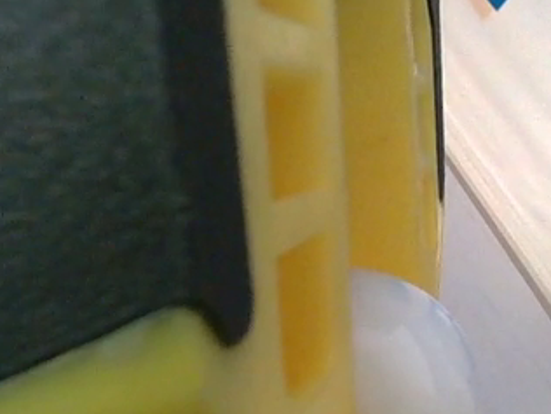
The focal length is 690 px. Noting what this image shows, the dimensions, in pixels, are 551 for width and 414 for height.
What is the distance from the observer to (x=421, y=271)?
0.08 metres

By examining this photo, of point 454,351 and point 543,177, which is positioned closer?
point 454,351

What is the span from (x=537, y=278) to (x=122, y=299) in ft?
2.19

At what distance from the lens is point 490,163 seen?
0.69m

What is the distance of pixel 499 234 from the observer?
674 millimetres

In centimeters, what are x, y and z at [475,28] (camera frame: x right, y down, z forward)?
(19.9, -17.6, 69.9)

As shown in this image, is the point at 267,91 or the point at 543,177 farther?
the point at 543,177

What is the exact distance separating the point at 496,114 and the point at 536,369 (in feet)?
0.84

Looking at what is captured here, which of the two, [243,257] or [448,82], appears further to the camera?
[448,82]

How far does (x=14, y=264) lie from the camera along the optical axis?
3.8cm

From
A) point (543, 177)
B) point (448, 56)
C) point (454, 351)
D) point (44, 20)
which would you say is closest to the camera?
point (44, 20)

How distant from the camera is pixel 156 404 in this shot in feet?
0.12

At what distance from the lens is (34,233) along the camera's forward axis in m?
0.04

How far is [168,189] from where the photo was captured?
3.6 cm

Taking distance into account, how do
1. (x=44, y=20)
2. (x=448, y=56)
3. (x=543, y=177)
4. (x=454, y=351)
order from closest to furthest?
1. (x=44, y=20)
2. (x=454, y=351)
3. (x=543, y=177)
4. (x=448, y=56)

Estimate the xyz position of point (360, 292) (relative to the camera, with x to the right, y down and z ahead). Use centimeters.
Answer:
(0.8, 0.9, 6.7)

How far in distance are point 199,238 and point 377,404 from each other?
33 mm

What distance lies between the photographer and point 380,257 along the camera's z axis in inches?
3.19

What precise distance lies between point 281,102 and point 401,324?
28 mm

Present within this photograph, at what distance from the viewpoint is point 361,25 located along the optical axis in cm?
7.5

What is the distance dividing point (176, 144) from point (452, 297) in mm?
553

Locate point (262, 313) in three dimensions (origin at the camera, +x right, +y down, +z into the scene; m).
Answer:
(-0.001, 0.007, 0.042)
